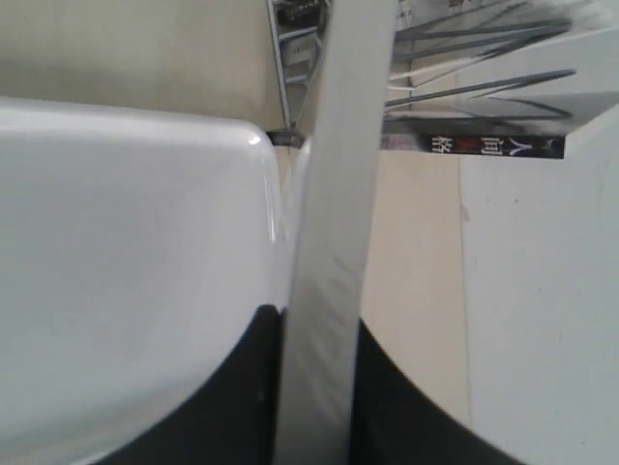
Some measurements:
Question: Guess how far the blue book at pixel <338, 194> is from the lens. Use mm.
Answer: ~80mm

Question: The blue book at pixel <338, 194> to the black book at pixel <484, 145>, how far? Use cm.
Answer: ~19.5cm

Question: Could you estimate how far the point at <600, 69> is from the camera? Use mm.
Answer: ~481mm

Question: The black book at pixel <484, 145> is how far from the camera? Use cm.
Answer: ~25.2cm

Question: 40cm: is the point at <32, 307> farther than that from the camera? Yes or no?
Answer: No

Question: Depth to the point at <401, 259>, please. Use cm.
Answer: ~49.3cm

